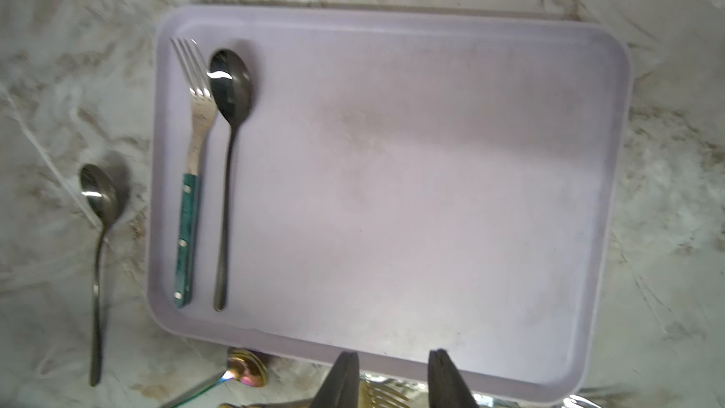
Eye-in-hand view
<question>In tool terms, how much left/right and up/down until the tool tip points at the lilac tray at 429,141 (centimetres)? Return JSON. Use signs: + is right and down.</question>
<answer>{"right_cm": 2.7, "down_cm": -2.9}</answer>
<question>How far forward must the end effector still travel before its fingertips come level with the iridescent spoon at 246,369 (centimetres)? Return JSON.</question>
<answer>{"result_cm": 10.0}</answer>
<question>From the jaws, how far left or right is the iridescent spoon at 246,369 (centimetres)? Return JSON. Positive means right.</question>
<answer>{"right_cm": -13.5}</answer>
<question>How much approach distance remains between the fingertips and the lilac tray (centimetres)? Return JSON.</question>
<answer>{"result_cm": 16.3}</answer>
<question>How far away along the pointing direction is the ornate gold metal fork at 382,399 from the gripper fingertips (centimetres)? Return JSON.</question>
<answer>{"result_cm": 8.9}</answer>
